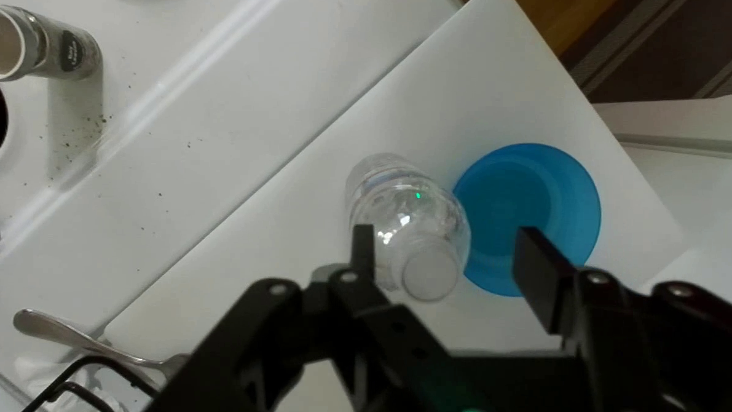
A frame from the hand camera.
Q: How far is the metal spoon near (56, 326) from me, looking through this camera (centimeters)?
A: 38.2 cm
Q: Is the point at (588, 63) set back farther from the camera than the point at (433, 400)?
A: yep
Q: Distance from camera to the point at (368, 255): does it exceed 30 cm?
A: nope
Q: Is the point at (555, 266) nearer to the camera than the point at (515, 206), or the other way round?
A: the point at (555, 266)
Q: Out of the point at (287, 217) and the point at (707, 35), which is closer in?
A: the point at (287, 217)
